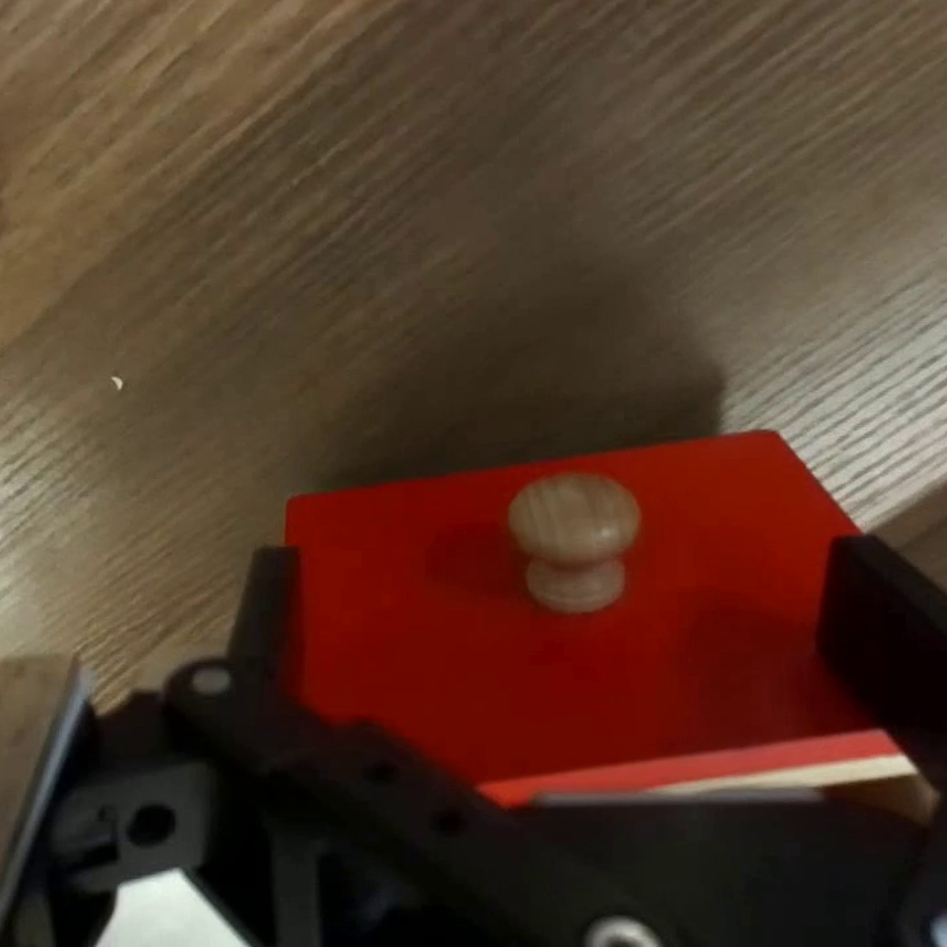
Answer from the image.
Query: Quick one: is the round wooden knob under 0.99 centimetres wide? Answer yes or no.
Result: No.
Query: Could you estimate how far the round wooden knob is from the camera, in centimetres? A rough figure will do. Write numbers in words.
Result: Seventeen centimetres.
